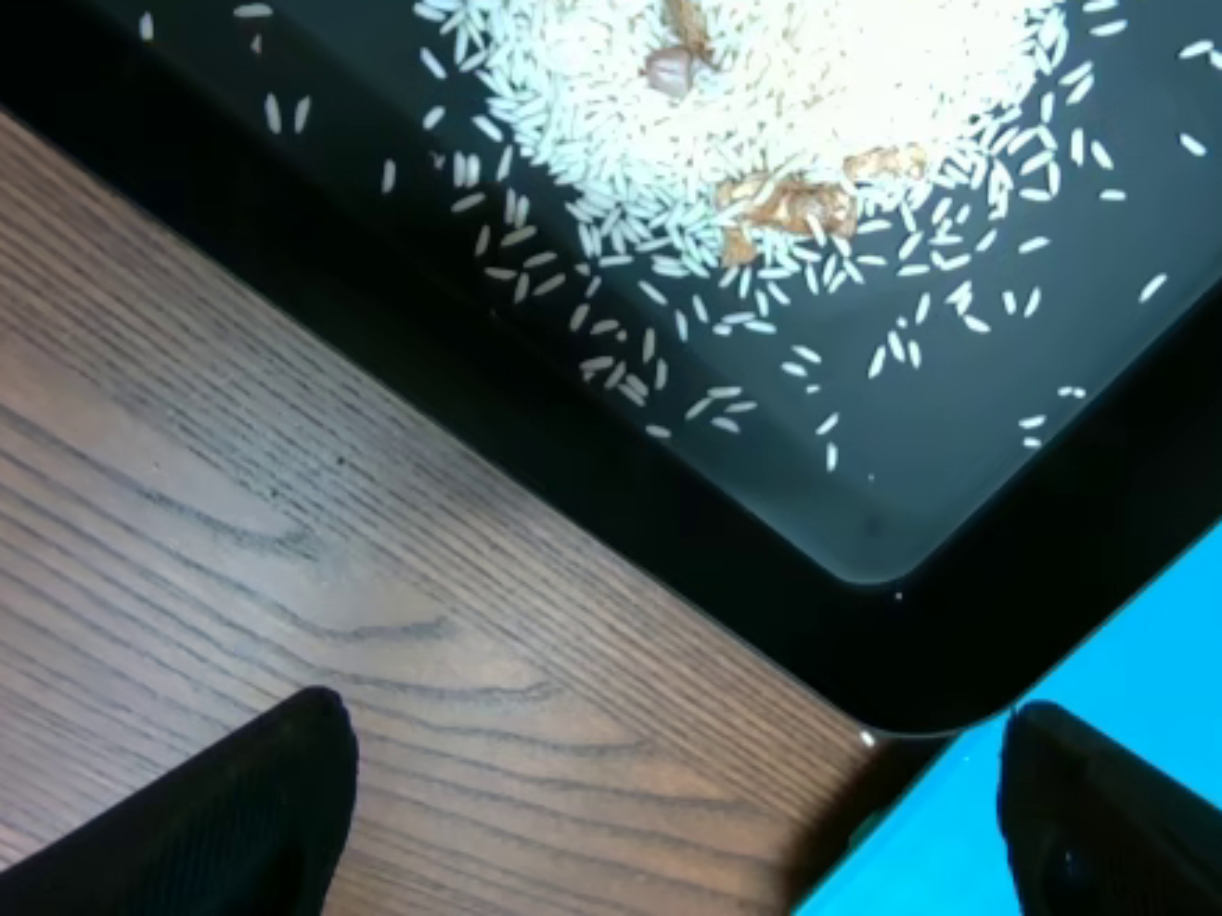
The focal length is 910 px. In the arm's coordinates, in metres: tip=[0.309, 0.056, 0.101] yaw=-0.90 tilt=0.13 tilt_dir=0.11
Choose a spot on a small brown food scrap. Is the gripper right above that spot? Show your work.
Small brown food scrap: at (800, 201)
Where the gripper would land: (645, 406)
Gap right in the picture ≈ 0.031 m
Gap up in the picture ≈ 0.043 m
Picture right, in the arm's axes = (cos(yaw), sin(yaw)) = (cos(-0.90), sin(-0.90)) = (0.622, -0.783)
Picture up, in the arm's axes = (-sin(yaw), cos(yaw)) = (0.783, 0.622)
Move = gap right × picture right + gap up × picture up = 0.031 × (0.622, -0.783) + 0.043 × (0.783, 0.622) = (0.053, 0.002) m
New position = tip + move = (0.309, 0.056) + (0.053, 0.002) = (0.362, 0.058) m
Length of the move = √(0.053² + 0.002²) = 0.053 m
Lined up (within 0.02 m)? 0.053 ≥ 0.02, so no
